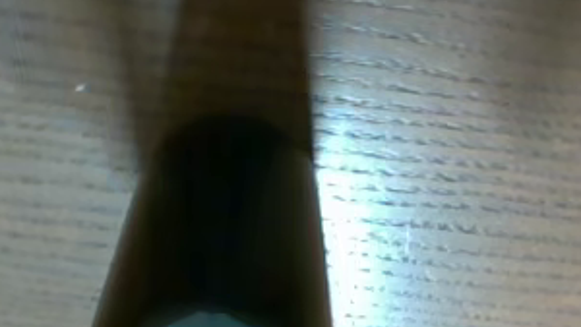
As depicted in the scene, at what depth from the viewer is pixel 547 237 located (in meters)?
0.13

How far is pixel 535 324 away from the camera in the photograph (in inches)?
5.78

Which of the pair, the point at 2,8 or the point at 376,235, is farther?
the point at 376,235

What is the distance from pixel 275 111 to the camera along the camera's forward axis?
11.7 cm

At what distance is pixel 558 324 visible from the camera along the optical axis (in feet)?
0.48

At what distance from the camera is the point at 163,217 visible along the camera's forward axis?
88 mm

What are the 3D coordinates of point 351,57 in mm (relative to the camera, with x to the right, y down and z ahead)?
(11, -19, 112)

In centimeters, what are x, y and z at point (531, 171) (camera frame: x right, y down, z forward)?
(4.7, 0.2, 12.5)

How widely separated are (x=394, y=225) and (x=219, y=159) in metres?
0.05

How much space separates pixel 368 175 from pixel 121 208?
0.05 meters

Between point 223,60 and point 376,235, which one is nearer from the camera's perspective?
point 223,60

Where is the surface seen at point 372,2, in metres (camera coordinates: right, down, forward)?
(0.014, -0.027, 0.107)

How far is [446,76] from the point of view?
114mm

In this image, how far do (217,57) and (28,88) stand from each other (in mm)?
35

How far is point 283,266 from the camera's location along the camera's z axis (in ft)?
0.26

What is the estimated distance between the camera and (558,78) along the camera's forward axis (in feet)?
0.38

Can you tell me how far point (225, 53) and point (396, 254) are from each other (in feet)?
0.19

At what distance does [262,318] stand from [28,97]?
0.230 ft

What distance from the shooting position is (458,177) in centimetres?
12.5
